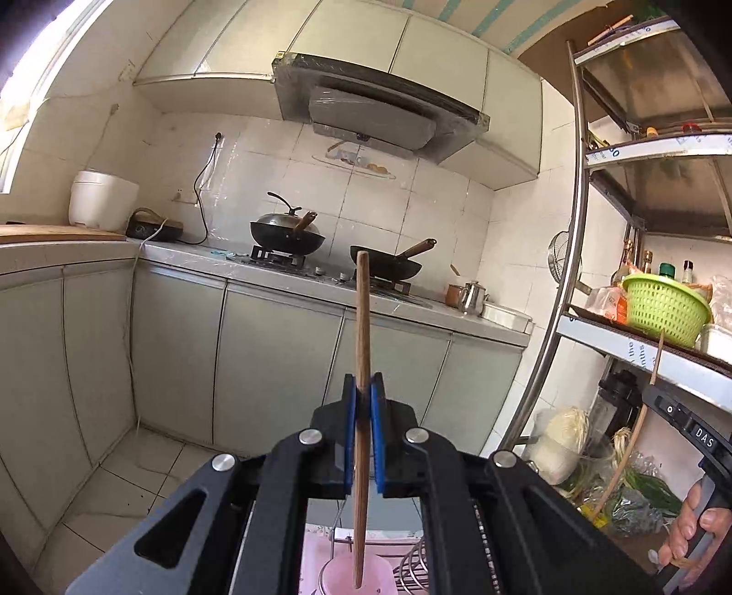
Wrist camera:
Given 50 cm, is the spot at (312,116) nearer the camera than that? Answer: no
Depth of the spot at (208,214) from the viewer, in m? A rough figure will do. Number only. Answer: 1.26
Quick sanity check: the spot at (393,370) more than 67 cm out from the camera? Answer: yes
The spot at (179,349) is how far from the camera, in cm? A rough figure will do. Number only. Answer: 83
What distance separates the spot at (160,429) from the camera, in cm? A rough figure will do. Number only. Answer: 88
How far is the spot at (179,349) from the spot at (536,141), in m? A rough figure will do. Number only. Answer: 1.85
